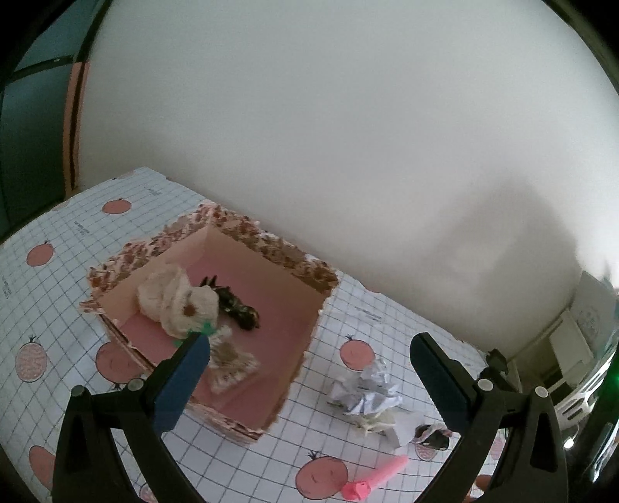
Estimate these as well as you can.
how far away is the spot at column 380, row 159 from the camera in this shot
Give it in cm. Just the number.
45.0
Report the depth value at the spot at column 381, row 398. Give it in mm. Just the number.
249
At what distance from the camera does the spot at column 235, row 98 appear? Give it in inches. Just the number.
18.0
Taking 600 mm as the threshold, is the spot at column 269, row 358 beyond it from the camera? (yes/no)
no
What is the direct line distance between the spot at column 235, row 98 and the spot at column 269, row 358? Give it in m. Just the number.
0.573
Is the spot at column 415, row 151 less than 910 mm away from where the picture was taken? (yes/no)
yes
